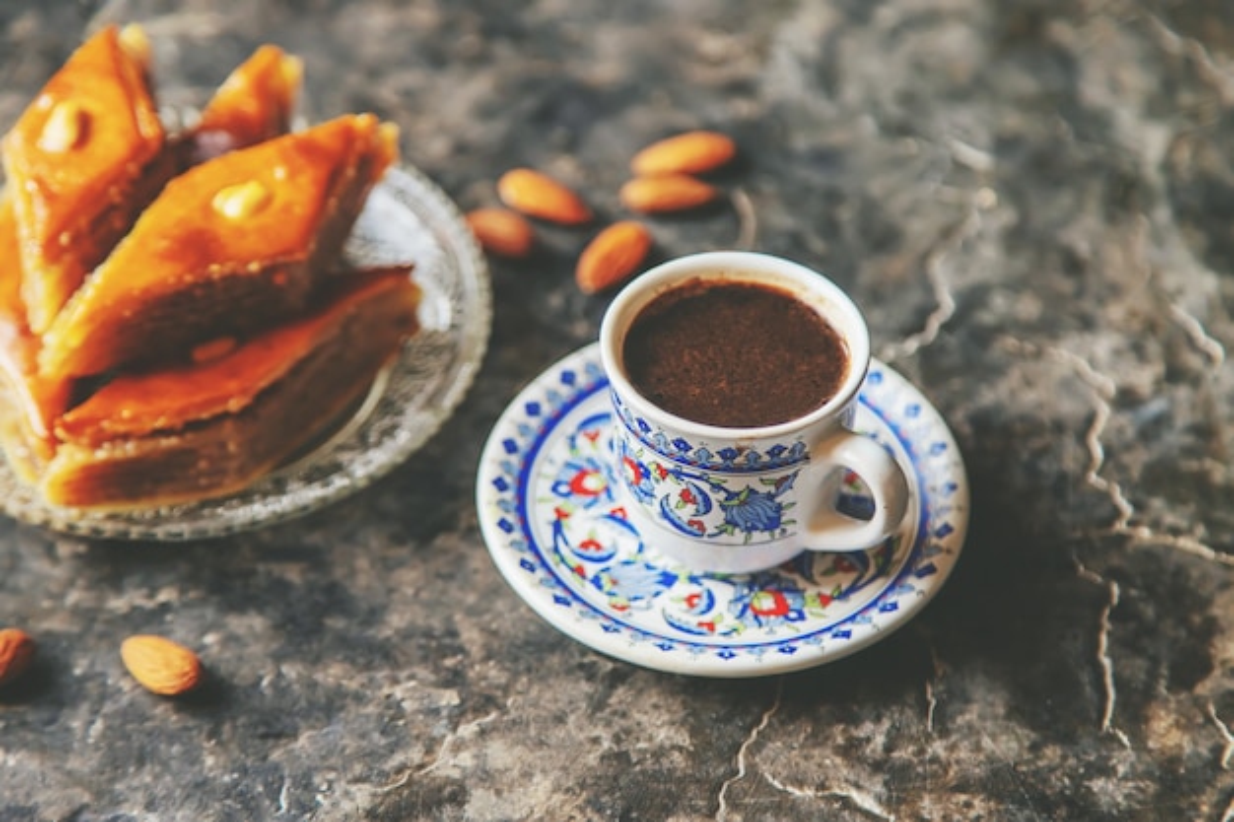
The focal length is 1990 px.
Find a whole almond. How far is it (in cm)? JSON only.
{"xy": [667, 194], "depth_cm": 54.1}
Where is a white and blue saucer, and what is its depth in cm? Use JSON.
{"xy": [677, 602], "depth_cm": 42.7}
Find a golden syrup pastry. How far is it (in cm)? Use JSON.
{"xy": [231, 407], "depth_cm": 45.3}
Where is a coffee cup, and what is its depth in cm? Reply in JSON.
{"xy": [742, 414], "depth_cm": 40.8}
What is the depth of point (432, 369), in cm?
48.8
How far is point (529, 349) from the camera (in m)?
0.505
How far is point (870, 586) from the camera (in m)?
0.424
